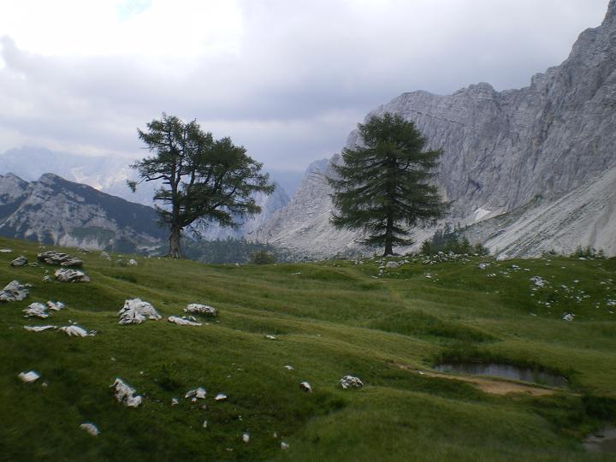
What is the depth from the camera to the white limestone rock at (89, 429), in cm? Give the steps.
Opposite edges: (82, 423), (98, 434)
Physical size parallel to the image plane ~ 27.4 cm
Size in pixels = sqrt((98 - 82)**2 + (434 - 423)**2) = 19 px
Focal length ~ 680 px
Depth = focal length * physical size / size in pixels = 680 * 27.4 / 19 = 980.6 cm
